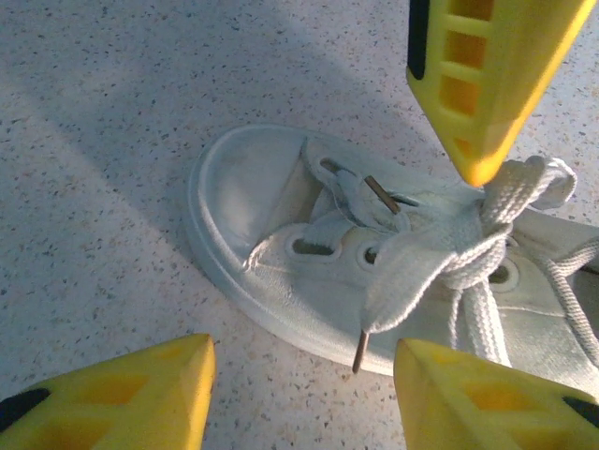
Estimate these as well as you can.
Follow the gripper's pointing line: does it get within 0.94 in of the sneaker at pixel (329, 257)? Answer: yes
